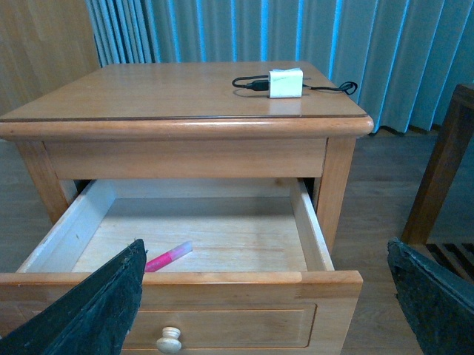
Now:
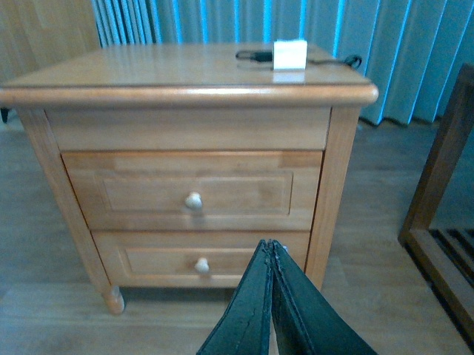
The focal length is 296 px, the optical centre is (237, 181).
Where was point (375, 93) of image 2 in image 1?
[370, 124]
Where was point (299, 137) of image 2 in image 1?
[296, 166]
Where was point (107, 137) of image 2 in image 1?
[105, 166]
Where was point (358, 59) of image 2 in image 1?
[354, 84]
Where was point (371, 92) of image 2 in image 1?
[366, 123]
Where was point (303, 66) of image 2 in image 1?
[299, 94]
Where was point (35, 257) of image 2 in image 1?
hidden
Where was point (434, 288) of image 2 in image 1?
hidden
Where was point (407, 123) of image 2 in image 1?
[404, 132]
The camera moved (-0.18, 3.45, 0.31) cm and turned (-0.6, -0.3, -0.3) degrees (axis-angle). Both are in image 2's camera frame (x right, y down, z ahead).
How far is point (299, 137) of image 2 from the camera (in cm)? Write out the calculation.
Match in image 1: (296, 166)
Lens distortion: small
Corrected for the turn = (296, 166) rotated by (0.6, 0.3, 0.3) degrees = (298, 163)
Shift in y = 163 - 137 = 26 px
Pixels from centre = 163 - 181 = -18 px
Depth = (focal length * move down - pixels from centre * move ahead) / shift = (296 * 3.45 - (-18) * 0.31) / 26 = (1021.2 - (-5.58)) / 26 = 1026.78 / 26 = 39.5 cm
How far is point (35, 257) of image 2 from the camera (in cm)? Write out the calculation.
Match in image 1: hidden, so can't triangulate
Depth by eye ~ 79.0 cm
